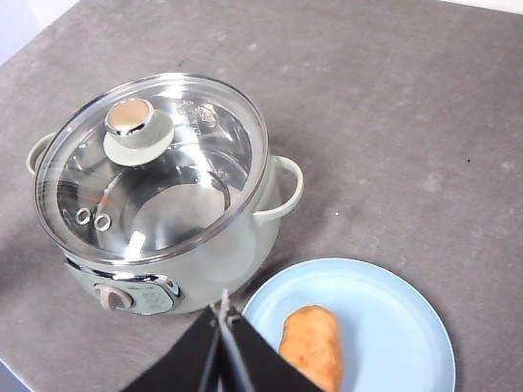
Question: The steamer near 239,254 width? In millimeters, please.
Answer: 235 mm

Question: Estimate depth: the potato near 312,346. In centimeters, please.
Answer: 38.7 cm

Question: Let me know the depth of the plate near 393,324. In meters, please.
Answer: 0.432 m

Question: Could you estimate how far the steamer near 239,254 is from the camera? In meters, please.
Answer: 0.425 m

